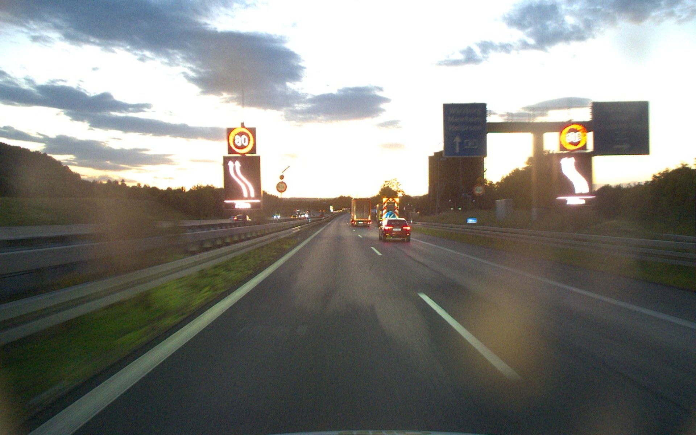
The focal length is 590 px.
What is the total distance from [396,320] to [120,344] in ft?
13.0

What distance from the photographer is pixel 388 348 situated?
6.89 metres

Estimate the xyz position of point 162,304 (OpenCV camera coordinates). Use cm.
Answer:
(-305, 138, 933)

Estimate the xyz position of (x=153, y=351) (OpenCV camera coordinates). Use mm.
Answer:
(-2275, 1485, 6639)

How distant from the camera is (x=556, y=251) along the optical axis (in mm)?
23385

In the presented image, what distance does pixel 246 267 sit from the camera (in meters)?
16.3

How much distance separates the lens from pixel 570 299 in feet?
37.4

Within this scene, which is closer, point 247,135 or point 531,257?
point 531,257

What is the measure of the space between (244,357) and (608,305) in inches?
282

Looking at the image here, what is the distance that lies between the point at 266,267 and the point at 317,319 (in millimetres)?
8962

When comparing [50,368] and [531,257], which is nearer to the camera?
[50,368]

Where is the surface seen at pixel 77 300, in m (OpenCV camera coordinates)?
(-3.01, 0.90, 6.38)

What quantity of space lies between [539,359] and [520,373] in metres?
0.72

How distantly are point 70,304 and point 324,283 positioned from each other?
8011mm

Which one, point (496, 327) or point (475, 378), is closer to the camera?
point (475, 378)

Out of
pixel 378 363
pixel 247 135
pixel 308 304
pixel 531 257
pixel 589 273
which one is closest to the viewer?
pixel 378 363

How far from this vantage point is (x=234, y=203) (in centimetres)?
2766

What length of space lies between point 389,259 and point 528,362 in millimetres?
15541

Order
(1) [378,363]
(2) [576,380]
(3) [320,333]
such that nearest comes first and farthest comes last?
(2) [576,380], (1) [378,363], (3) [320,333]

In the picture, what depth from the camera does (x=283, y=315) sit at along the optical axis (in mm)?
9232

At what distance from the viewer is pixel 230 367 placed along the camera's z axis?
603 centimetres

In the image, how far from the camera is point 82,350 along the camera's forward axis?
6292 millimetres

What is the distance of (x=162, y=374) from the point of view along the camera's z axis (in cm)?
565
